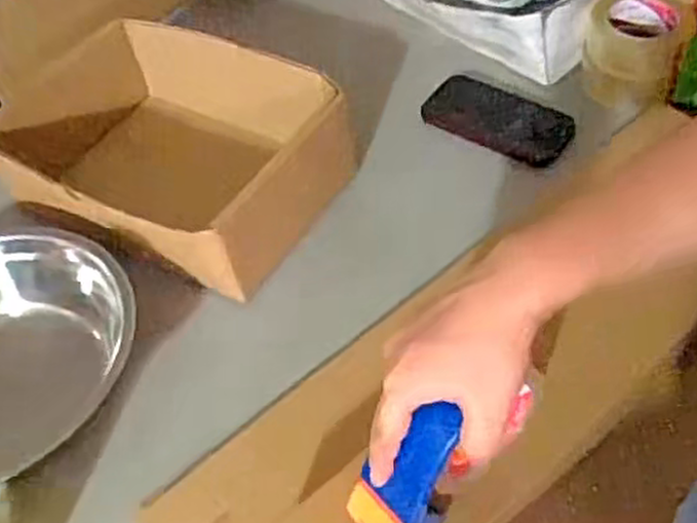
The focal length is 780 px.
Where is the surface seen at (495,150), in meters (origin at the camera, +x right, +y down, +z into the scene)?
(0.160, -0.120, 0.834)

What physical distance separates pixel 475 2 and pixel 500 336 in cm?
55.6

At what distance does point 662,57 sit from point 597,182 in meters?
0.160

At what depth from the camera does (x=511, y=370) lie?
42.2 centimetres

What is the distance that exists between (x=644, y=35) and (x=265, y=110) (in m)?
0.421

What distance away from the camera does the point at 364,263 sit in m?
0.782

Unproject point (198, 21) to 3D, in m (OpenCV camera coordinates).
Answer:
(-0.182, -0.297, 0.994)

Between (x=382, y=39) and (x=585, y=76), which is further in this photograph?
(x=382, y=39)

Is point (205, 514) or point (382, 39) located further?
point (382, 39)

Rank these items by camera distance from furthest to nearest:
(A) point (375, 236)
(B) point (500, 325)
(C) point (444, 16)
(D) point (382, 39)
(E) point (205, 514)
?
(D) point (382, 39) → (C) point (444, 16) → (A) point (375, 236) → (E) point (205, 514) → (B) point (500, 325)

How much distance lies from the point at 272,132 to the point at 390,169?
0.431 ft

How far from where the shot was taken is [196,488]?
2.039 feet

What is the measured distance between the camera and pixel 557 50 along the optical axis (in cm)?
85.1

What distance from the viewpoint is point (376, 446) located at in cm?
46.6

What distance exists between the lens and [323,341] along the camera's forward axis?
0.736 meters

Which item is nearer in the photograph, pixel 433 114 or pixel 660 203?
pixel 660 203

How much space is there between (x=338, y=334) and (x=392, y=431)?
290 millimetres

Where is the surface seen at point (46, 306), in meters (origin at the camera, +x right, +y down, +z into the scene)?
(-0.272, 0.041, 0.750)

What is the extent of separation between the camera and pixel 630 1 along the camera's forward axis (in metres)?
0.835

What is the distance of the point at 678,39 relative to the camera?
809mm

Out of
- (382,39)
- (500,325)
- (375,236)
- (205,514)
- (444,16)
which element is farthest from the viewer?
(382,39)

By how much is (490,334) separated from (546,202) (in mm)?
412

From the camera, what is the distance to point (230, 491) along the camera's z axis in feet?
2.037
